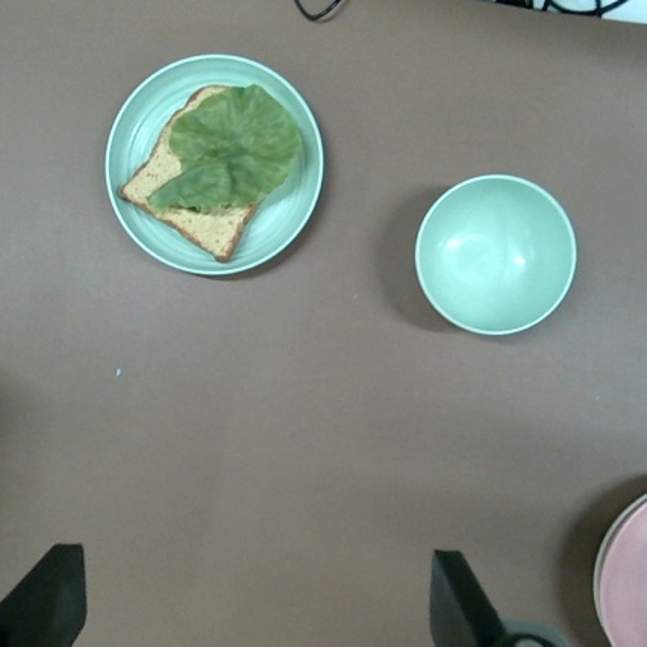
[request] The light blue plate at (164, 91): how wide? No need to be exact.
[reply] approx. 20 centimeters
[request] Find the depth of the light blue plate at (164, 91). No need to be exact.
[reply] approx. 54 centimeters
